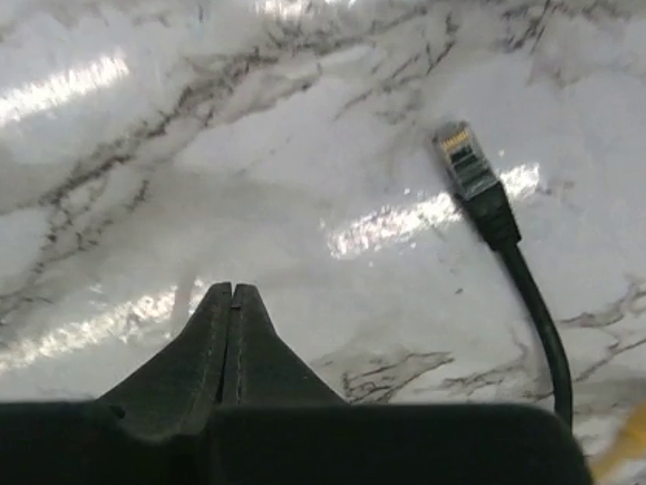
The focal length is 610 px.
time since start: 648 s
- Distance of the loose black plug at (475,178) from the lens (millimetres)?
- Approximately 193 millimeters.
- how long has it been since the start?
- 648 s
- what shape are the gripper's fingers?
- tapered, narrowing towards the tips
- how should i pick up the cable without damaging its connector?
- grip it gently behind the clear tip
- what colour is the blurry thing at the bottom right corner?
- yellow
- Estimate the camera's range to point (235,325). Give it in millimetres.
- Approximately 114 millimeters.
- What's the extra depth of point (608,278) beyond point (40,79) (millimetres)?
- Approximately 44 millimeters.
